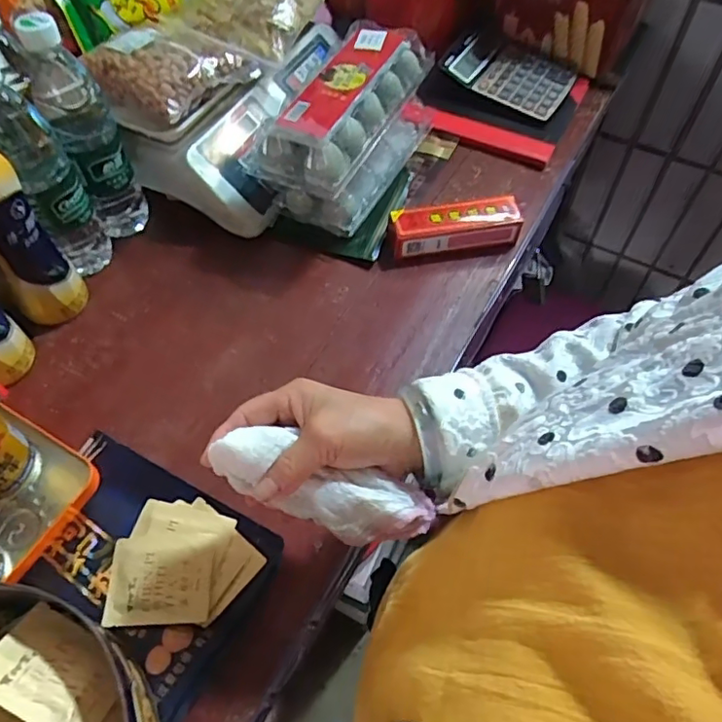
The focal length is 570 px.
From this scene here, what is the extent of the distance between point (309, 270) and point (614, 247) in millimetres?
618

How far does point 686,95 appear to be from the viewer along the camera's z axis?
76.8 centimetres

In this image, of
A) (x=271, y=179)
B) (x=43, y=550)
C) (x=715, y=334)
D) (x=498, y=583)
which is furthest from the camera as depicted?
(x=271, y=179)

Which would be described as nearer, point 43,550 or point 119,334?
point 43,550

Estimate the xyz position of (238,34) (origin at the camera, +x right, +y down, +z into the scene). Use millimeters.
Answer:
(-119, -319, 562)

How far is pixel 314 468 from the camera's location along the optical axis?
0.337 m

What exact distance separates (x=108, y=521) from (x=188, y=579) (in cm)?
9.2

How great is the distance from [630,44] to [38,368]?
707 millimetres

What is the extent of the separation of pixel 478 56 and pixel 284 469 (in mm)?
500

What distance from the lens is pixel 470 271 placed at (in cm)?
56.4

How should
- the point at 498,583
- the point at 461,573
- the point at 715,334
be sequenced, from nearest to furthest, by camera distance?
the point at 715,334 → the point at 498,583 → the point at 461,573

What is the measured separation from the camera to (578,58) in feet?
2.033

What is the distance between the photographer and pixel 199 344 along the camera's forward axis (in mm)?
529

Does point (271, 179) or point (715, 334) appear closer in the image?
point (715, 334)

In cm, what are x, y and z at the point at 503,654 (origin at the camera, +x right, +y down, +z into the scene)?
(5.3, 10.9, 21.4)

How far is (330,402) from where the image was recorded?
1.138 ft

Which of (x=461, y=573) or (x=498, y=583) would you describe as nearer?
(x=498, y=583)

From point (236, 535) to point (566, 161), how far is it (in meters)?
0.508

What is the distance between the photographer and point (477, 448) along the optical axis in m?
0.354

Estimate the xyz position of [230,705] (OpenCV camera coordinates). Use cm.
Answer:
(-8.9, 23.4, 38.9)

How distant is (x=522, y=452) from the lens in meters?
0.246

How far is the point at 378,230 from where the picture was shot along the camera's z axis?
1.927 ft

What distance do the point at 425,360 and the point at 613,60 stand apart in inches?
16.48
